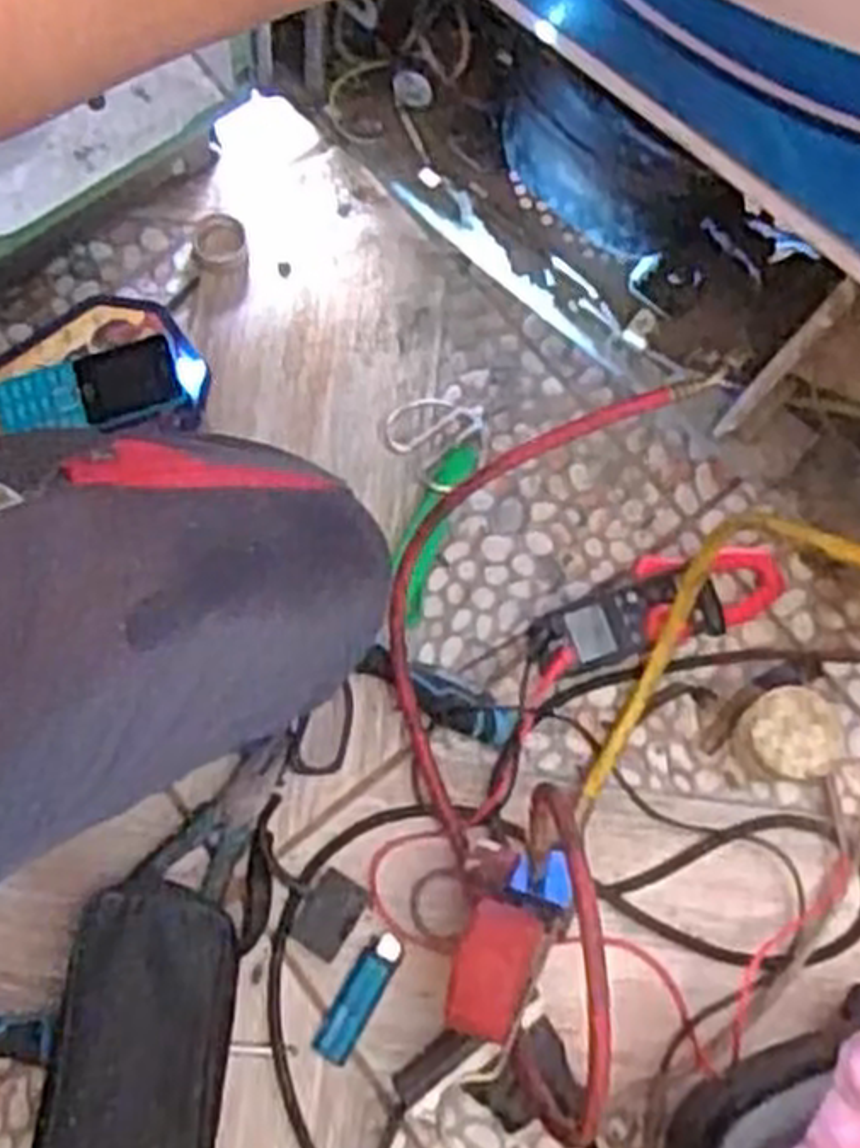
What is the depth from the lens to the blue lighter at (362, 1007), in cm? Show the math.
Edge pixels: (391, 934), (324, 1061)
Actual size across the view ≈ 8.9 cm
Size in the image = √((391 - 324)² + (1061 - 934)²) = 144 px
Focal length ≈ 1290 px
Depth = focal length · actual size / size in the image = 1290 · 8.9 / 144 = 79.7 cm
